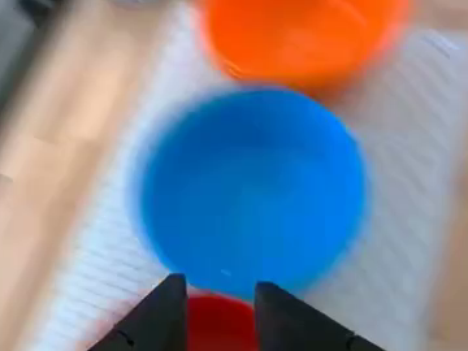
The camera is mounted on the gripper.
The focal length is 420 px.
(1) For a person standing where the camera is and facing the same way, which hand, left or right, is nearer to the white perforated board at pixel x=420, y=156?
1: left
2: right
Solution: 2: right
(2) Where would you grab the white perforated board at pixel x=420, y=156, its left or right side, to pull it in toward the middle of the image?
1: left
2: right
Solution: 1: left
